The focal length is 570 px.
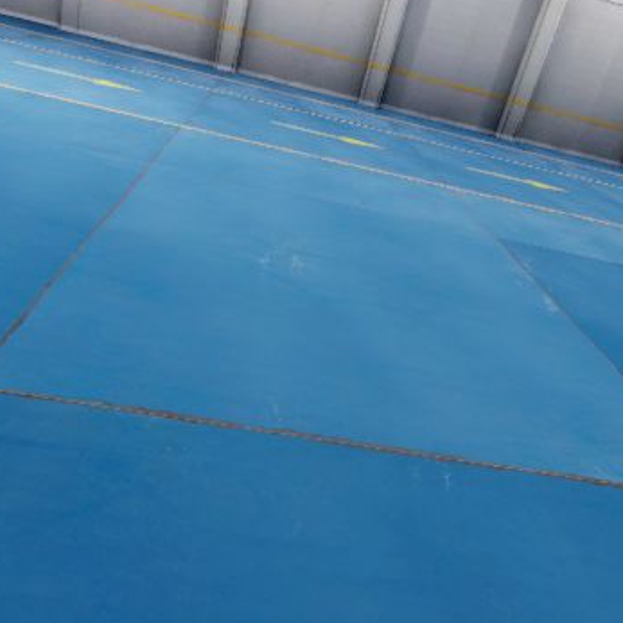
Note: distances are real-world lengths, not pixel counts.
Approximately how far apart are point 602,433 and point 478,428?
2.83ft

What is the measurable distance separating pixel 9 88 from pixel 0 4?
8.69m

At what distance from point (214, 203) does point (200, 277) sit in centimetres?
161

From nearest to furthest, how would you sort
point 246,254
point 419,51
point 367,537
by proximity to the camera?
point 367,537
point 246,254
point 419,51

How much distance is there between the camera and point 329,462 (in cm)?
274

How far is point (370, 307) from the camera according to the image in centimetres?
426

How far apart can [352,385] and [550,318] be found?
2416 mm

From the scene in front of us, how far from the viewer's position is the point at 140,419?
106 inches

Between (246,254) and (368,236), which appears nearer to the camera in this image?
(246,254)

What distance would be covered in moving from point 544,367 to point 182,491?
2774mm

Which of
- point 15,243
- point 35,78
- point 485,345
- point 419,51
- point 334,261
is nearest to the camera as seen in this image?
point 15,243

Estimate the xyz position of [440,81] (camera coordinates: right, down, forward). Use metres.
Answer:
(3.50, -6.24, 14.93)

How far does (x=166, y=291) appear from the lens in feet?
12.3

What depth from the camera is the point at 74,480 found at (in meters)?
2.32

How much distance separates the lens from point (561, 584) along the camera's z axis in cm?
244

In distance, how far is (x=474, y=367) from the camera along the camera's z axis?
385 centimetres

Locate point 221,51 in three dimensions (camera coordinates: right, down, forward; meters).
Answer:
(-2.27, -6.67, 14.13)

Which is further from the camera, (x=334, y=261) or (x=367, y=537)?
(x=334, y=261)

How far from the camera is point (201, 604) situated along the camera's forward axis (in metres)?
2.02

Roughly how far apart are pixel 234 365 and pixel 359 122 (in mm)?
9923

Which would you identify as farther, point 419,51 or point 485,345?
point 419,51

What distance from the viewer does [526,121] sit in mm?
15553

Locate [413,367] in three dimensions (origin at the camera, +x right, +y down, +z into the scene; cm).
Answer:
(65, 34, 367)
